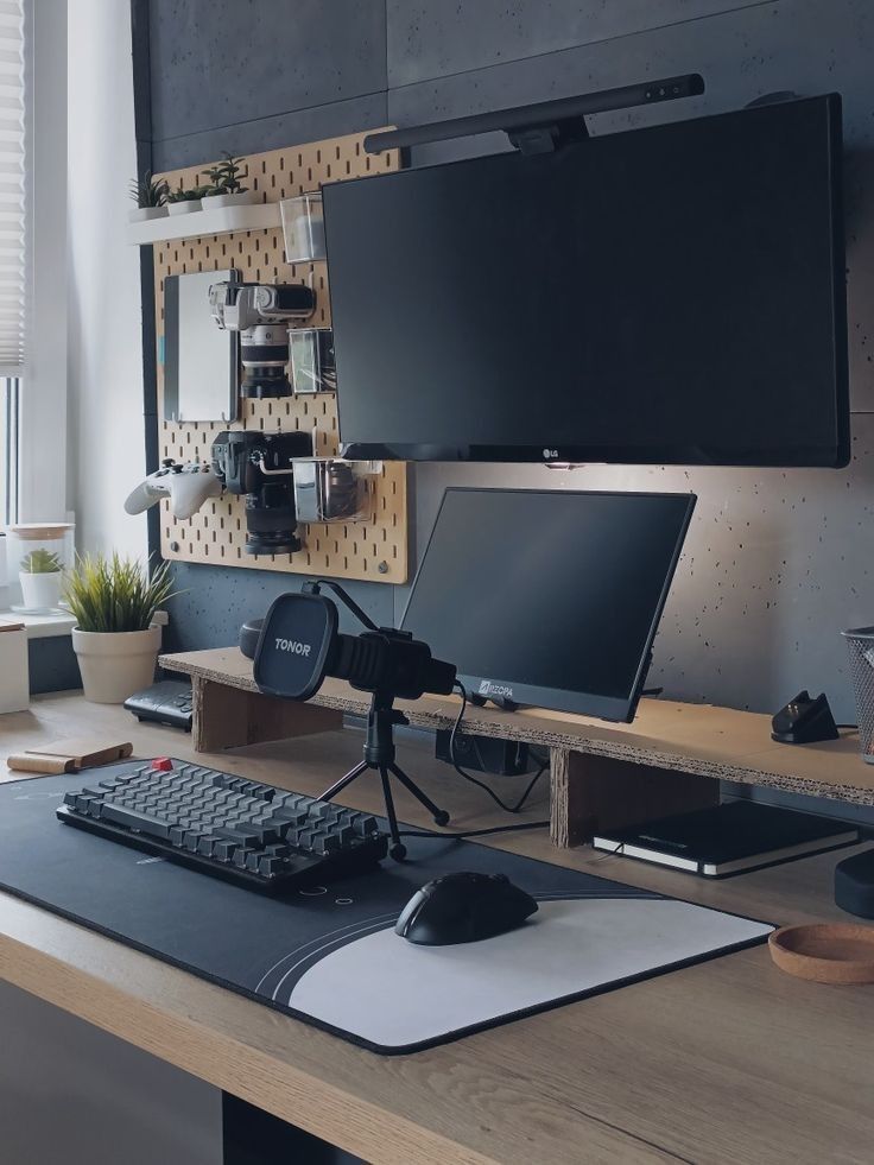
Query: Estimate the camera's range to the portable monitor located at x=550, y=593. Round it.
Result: ~2.4 m
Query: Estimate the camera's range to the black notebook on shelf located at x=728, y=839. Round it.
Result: ~2.1 m
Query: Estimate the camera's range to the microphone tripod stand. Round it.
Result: ~2.2 m
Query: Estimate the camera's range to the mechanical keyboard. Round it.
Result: ~2.1 m
